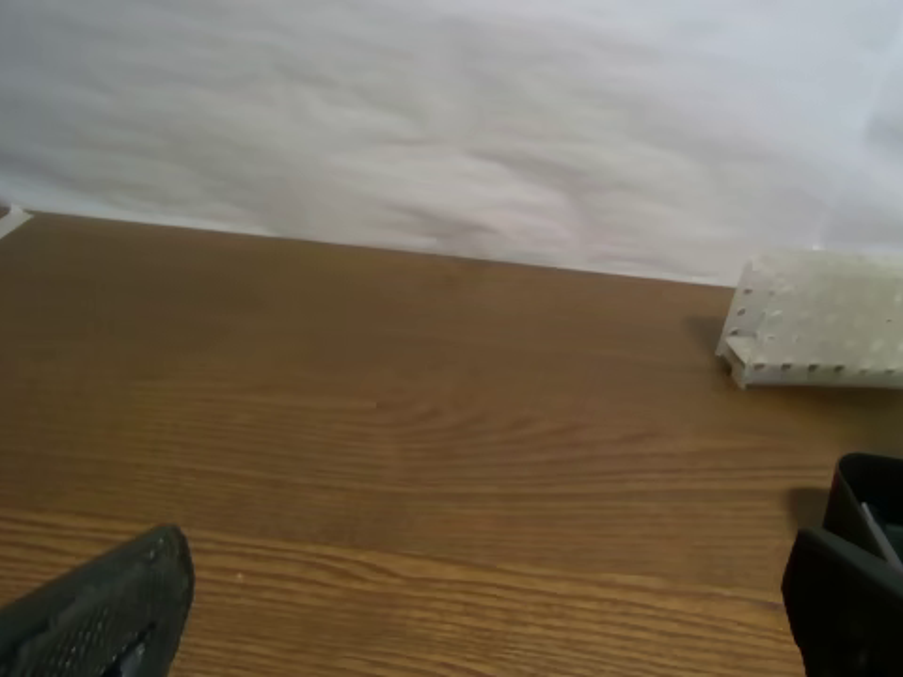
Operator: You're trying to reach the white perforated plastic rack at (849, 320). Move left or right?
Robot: right
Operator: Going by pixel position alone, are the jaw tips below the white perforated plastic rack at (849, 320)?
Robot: yes
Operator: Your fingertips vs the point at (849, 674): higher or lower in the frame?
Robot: higher
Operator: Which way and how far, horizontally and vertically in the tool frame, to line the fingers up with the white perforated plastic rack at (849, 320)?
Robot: right: 25.6 cm / down: 10.8 cm
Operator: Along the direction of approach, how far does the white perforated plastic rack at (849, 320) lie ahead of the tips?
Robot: 33.8 cm
